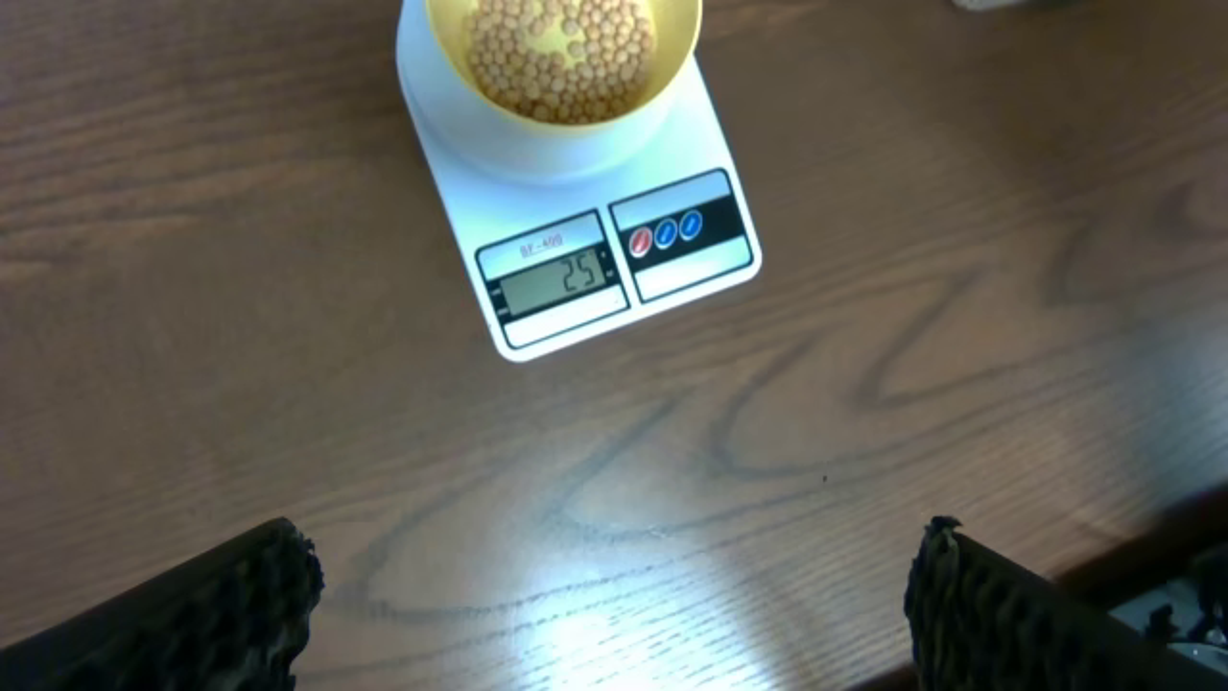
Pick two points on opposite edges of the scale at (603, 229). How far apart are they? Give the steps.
True size ≈ 15.0 cm
Edges: (439, 190), (706, 94)
Size in the image = √((706 - 439)² + (190 - 94)²) = 284 px
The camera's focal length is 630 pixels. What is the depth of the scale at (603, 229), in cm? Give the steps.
Distance from the camera = focal length × true size / size in the image = 630 × 15.0 / 284 = 33.3 cm
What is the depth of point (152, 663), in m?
0.06
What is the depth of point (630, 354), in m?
0.35
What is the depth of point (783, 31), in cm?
36.7
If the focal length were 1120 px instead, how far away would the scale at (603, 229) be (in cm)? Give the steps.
Distance from the camera = focal length × true size / size in the image = 1120 × 15.0 / 284 = 59.2 cm
